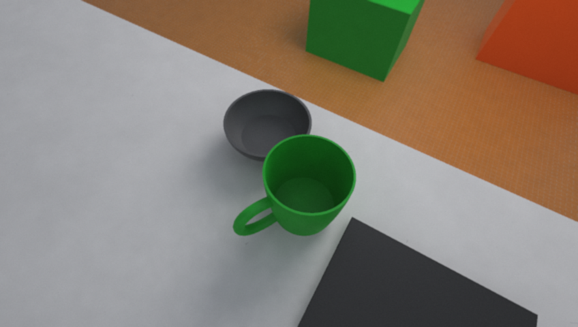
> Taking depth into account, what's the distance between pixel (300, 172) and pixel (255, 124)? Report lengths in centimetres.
9
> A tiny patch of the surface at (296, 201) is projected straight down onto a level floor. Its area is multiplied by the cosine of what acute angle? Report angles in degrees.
0
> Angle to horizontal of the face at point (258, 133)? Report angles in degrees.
0
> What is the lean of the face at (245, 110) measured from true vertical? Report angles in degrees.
31
